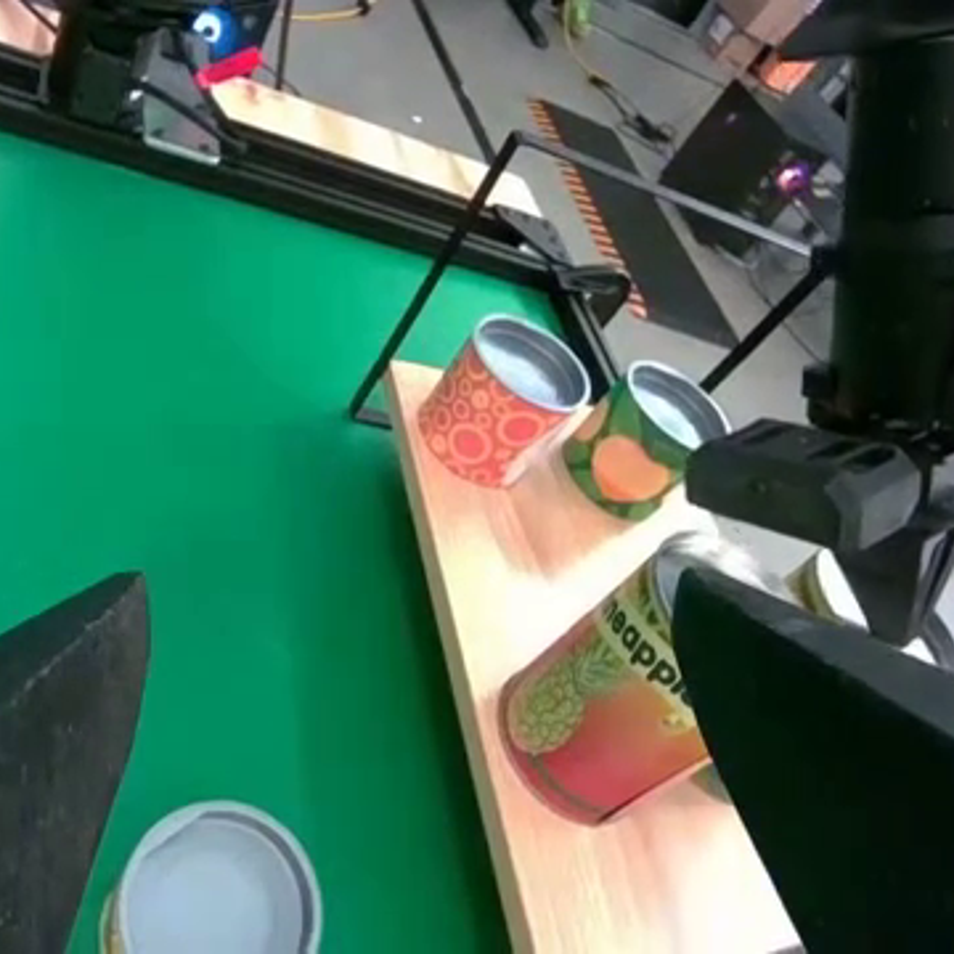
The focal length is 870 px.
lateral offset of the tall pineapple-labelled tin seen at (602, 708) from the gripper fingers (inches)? 3.0 in to the right
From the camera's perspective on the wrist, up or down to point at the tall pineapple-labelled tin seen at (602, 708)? Down
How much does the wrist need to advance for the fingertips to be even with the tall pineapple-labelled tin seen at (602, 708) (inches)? 6.1 in
